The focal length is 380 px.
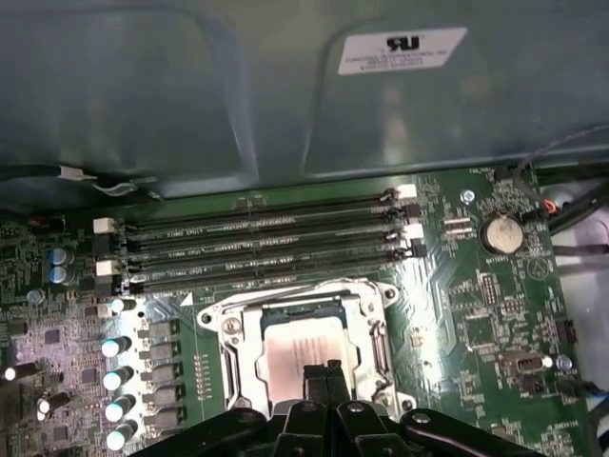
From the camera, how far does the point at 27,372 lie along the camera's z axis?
6.89 inches

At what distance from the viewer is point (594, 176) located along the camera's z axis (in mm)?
232

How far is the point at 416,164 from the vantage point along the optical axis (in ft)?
0.656

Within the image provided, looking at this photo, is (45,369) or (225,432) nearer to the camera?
(225,432)

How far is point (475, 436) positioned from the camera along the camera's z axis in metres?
0.095

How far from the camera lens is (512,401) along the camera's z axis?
0.193m

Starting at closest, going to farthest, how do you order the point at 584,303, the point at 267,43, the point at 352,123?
the point at 267,43 → the point at 352,123 → the point at 584,303

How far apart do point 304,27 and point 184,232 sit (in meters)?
0.133

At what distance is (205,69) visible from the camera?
3.79 inches

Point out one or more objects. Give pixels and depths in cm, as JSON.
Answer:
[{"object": "green motherboard", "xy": [476, 315], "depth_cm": 19.9}, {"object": "coin battery", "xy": [501, 234], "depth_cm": 20.0}]

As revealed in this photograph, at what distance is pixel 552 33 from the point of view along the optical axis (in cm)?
9.8

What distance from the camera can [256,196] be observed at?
199mm

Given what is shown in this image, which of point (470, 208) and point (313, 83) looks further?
point (470, 208)

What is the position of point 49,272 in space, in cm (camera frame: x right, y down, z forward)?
(-12.1, 1.9, 17.9)

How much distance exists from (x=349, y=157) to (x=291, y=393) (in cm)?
11.5

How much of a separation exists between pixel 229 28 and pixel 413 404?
0.600 feet

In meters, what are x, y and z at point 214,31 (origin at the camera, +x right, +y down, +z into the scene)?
(-0.019, -0.044, 0.082)

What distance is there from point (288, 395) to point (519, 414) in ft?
0.394
